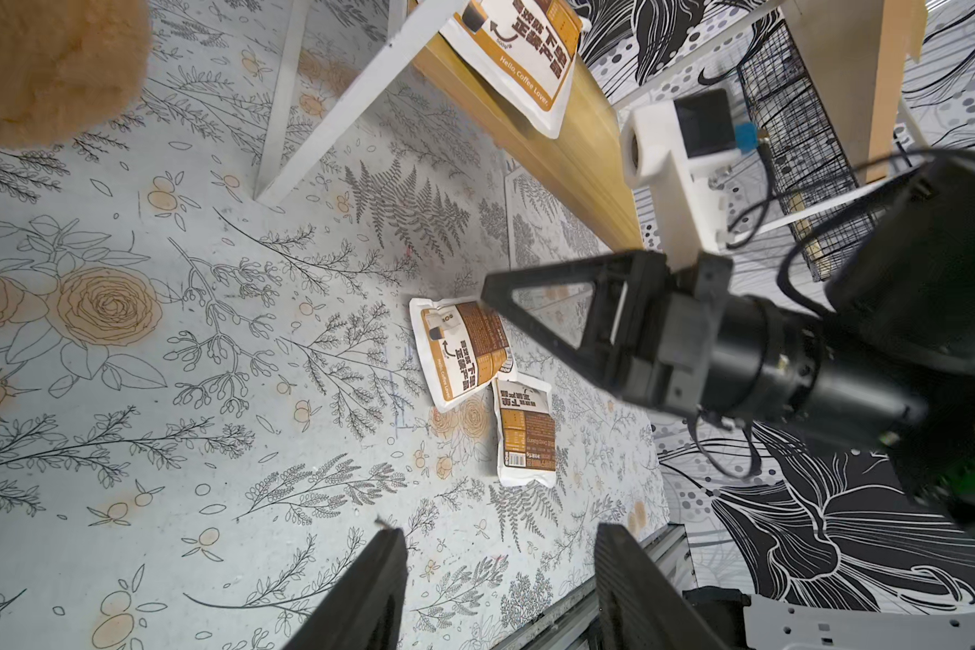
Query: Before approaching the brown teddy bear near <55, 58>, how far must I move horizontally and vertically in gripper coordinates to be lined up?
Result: The sideways and vertical offset from the gripper's axis to the brown teddy bear near <55, 58> is 17 cm to the left and 11 cm up.
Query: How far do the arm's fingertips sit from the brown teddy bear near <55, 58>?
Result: Measured from the fingertips, the brown teddy bear near <55, 58> is 23 cm away.
